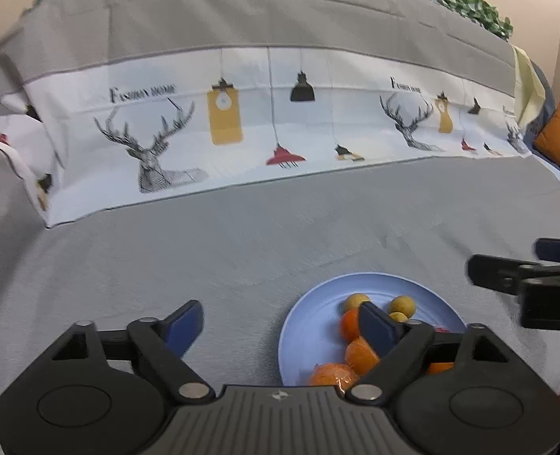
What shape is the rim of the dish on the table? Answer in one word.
Round

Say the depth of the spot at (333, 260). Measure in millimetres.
366

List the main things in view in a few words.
Gripper, dish, fruit, table, patterned cloth, greenery

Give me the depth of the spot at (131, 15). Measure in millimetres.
396

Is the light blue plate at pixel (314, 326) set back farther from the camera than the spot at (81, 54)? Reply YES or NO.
NO

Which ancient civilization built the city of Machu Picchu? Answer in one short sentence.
The Inca built Machu Picchu.

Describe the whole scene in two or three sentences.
A robot gripper's dark fingers reach over a plain grey tabletop, where a light blue dish holds several pieces of fruit. Across the table runs a white cloth strip printed with deer and hanging ornaments. Some greenery is visible at the top right.

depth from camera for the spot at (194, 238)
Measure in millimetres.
383

